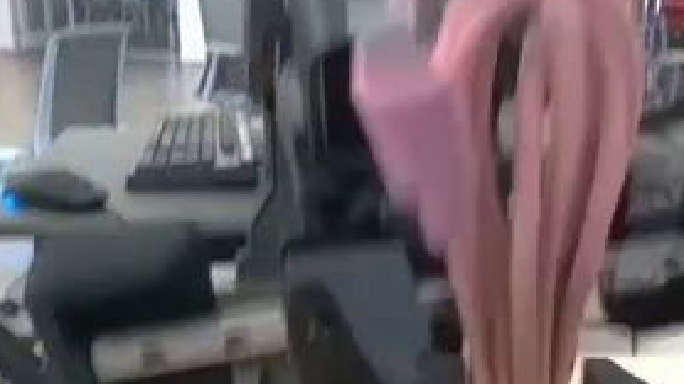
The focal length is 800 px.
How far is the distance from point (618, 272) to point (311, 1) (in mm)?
110

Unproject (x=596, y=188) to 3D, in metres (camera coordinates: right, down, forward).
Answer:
(0.033, -0.001, 0.100)

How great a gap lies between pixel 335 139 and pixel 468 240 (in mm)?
106

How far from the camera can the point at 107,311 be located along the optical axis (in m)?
0.20

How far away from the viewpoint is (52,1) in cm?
481.5

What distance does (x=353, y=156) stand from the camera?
0.21 meters

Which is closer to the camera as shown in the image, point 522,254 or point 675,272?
point 522,254

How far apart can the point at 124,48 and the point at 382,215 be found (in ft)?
10.34

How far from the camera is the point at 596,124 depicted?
0.10 metres

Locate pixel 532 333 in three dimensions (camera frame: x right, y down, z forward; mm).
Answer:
(25, 19, 104)

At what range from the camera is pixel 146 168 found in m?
1.02

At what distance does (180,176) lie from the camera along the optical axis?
40.09 inches

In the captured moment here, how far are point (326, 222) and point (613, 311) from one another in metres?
0.09

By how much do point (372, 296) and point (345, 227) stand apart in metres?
0.03

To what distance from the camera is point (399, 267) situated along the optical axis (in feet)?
0.64

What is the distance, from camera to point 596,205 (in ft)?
0.33

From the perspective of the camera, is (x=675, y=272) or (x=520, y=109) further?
(x=675, y=272)

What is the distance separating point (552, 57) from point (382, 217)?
0.379 ft

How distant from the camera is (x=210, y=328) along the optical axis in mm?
208

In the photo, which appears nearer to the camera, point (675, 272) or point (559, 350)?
point (559, 350)

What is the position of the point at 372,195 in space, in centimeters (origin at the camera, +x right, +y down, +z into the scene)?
(0.9, 0.1, 21.0)
